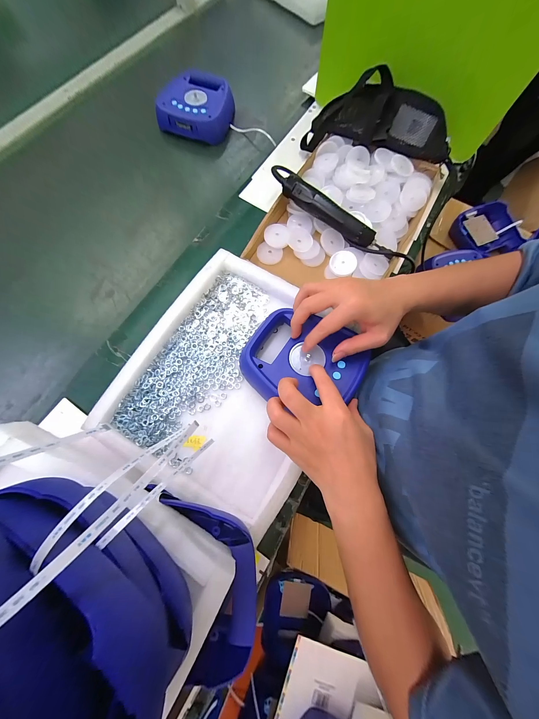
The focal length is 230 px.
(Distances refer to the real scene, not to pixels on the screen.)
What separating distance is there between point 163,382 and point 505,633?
396mm

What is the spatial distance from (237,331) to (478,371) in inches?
12.25

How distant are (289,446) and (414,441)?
13.1 centimetres

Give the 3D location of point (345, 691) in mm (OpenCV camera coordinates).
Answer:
(150, 660, 453)

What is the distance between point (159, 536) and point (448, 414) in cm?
30.7

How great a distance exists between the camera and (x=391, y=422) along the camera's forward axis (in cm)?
27.0

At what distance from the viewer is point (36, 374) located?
1.235 feet

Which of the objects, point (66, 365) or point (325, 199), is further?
point (325, 199)

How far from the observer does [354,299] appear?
0.271 metres

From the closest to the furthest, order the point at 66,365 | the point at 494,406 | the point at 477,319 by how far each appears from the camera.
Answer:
the point at 494,406
the point at 477,319
the point at 66,365

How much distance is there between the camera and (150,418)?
1.110 ft

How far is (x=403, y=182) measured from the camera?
0.469m

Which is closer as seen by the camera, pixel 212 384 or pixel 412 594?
pixel 412 594

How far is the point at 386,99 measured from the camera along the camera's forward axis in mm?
450

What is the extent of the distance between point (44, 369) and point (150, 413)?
0.210 m

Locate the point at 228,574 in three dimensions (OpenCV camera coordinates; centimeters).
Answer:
(-4.0, 21.0, 22.2)

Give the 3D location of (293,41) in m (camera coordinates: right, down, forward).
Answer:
(0.075, -0.983, 0.703)

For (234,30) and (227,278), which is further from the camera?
(234,30)

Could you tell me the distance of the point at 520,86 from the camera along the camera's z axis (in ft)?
1.300

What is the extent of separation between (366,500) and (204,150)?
2.479ft

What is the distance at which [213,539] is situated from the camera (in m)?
0.259

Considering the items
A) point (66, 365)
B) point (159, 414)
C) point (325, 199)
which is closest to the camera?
point (159, 414)

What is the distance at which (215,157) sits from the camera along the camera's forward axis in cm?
53.7
